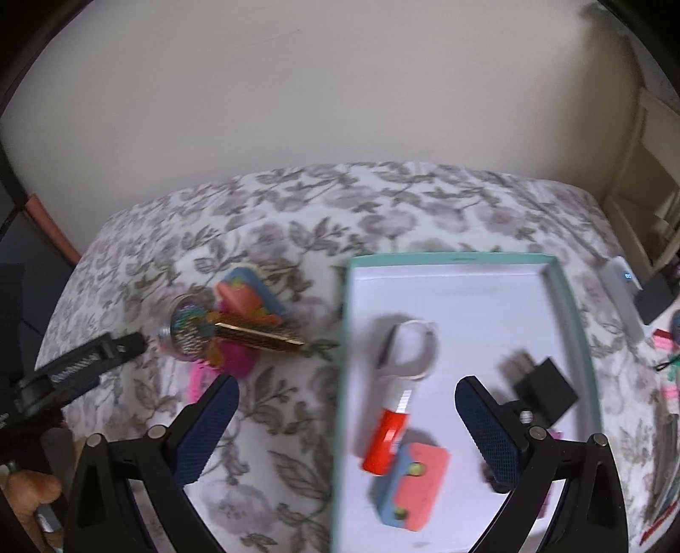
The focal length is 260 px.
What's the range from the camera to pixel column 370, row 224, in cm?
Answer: From the lens, pixel column 370, row 224 is about 31.5 centimetres away.
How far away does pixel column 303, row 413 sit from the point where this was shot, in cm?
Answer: In camera coordinates, pixel column 303, row 413 has a depth of 21.1 centimetres.
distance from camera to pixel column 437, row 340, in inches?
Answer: The z-distance from the camera to pixel column 437, row 340 is 8.2 inches.
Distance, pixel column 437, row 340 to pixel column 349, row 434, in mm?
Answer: Measured in 3D, the distance from pixel column 437, row 340 to pixel column 349, row 434 is 106 millimetres.
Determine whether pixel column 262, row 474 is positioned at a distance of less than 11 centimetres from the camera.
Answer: no
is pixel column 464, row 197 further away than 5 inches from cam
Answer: yes
